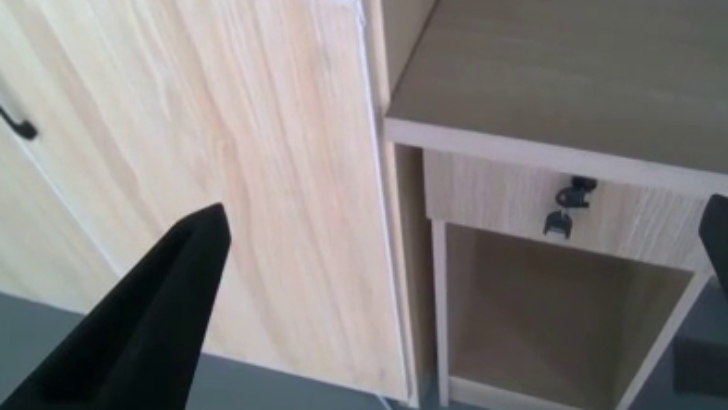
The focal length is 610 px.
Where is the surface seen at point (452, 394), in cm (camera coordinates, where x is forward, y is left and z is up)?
(102.3, -15.2, -32.3)

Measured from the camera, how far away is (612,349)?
3.151 feet

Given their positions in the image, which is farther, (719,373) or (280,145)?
(719,373)

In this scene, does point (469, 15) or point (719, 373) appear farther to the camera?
point (719, 373)

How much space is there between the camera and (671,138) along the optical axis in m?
0.480

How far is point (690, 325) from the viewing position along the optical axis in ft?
3.575

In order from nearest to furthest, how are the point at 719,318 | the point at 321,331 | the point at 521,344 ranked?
the point at 321,331 < the point at 521,344 < the point at 719,318

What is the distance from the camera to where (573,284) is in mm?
1046

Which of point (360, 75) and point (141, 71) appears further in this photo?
point (141, 71)

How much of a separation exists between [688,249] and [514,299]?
1.683ft

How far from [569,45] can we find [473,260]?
408 mm

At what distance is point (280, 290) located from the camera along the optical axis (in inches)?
31.75

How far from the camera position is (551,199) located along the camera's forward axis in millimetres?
541

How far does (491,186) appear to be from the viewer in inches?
21.95

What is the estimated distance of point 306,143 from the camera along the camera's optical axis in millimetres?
578

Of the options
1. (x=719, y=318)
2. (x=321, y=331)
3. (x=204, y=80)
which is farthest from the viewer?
(x=719, y=318)

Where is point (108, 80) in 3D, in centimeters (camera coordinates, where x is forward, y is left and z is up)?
(60.2, 23.8, 11.5)

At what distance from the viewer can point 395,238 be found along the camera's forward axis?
65.8 cm

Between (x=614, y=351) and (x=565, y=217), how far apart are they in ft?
1.763

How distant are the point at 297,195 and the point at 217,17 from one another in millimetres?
202

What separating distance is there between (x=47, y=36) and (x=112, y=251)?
367 millimetres

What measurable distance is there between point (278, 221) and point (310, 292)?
0.450ft

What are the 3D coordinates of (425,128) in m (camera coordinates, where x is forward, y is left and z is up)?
(0.516, -0.052, 0.062)
